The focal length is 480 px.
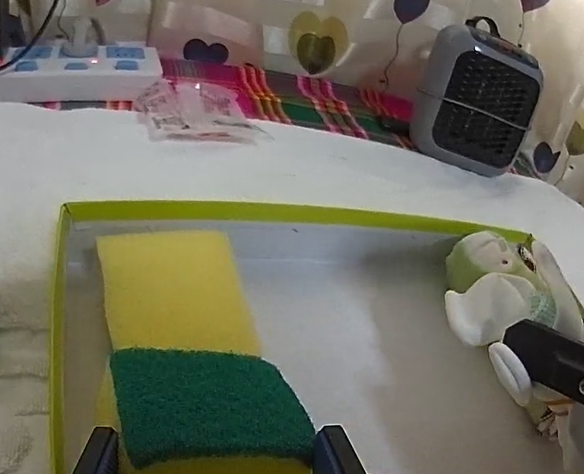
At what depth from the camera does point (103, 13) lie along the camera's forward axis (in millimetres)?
407

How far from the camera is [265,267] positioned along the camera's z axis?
0.749 ft

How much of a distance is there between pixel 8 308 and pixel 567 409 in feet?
0.734

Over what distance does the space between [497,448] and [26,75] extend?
0.393 metres

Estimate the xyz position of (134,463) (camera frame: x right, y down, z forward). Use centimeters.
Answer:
(-3.5, 5.1, 9.4)

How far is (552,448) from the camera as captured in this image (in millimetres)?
200

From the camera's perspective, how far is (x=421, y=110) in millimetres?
418

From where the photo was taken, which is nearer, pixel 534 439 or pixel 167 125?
pixel 534 439

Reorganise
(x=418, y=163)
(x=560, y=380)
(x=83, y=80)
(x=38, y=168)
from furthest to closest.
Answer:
(x=418, y=163) > (x=83, y=80) > (x=38, y=168) > (x=560, y=380)

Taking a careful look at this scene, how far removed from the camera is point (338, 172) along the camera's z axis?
0.339 meters

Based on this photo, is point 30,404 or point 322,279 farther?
point 322,279

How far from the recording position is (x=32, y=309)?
0.574 ft

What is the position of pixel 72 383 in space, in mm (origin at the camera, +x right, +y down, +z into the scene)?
(-78, 51, 152)

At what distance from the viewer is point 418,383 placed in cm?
20.4

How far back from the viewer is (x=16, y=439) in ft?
0.436

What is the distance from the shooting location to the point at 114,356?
0.129 m

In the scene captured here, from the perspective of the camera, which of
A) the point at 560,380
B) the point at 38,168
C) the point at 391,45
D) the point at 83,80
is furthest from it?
the point at 391,45

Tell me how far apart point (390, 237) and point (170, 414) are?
0.555ft

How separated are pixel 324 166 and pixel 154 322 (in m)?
0.215

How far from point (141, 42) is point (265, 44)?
0.411 ft

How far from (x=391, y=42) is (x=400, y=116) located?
84mm

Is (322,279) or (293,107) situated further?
(293,107)

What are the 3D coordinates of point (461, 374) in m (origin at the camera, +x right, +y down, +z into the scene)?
(0.085, 0.064, 0.217)
